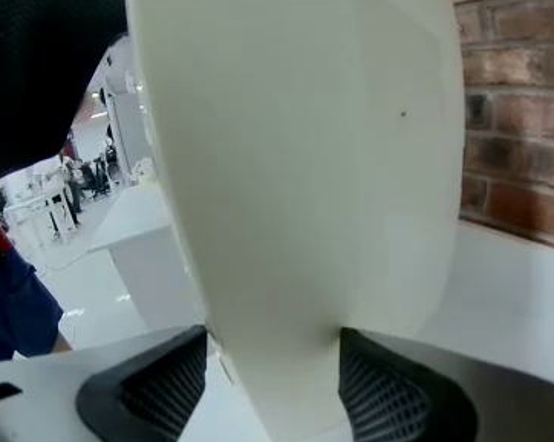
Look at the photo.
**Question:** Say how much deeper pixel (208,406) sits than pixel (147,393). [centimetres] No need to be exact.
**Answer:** 12 centimeters behind.

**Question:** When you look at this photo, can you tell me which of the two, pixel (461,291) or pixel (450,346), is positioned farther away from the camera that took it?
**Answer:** The farther one is pixel (461,291).

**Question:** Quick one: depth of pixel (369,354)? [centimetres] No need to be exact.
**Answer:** Roughly 7 centimeters.

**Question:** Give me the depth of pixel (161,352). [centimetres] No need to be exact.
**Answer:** It's roughly 6 centimeters from the lens.

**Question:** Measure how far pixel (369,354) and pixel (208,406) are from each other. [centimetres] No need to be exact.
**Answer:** 18 centimeters or so.

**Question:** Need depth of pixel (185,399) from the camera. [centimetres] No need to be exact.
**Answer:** 8 centimeters.

